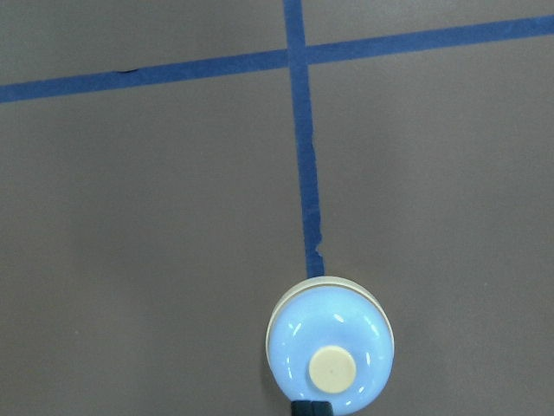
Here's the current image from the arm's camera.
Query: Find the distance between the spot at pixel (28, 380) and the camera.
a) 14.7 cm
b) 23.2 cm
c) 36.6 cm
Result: b)
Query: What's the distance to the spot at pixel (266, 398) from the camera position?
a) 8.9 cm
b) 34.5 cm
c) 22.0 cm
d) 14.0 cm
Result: c)
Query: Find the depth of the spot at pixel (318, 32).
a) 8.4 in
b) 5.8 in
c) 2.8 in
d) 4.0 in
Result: a)
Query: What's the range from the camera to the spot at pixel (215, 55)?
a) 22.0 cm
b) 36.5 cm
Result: a)
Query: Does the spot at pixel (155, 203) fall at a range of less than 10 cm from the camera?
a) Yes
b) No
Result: b)
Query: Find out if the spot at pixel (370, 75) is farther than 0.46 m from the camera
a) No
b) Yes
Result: a)
